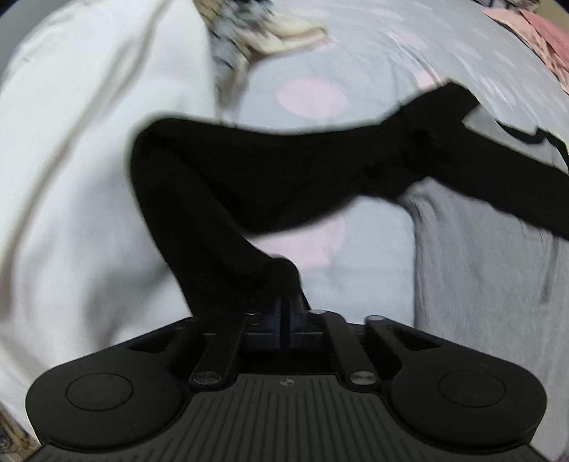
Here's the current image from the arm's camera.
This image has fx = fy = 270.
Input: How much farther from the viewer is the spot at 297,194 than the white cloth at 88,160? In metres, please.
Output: 0.080 m
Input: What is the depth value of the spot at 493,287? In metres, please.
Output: 0.167 m
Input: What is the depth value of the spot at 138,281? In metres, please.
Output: 0.128 m
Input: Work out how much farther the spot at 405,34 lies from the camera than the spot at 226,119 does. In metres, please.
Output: 0.128 m
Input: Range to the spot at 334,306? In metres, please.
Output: 0.174 m
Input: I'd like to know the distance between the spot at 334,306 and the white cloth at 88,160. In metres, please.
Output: 0.177 m
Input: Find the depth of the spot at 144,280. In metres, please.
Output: 0.131 m
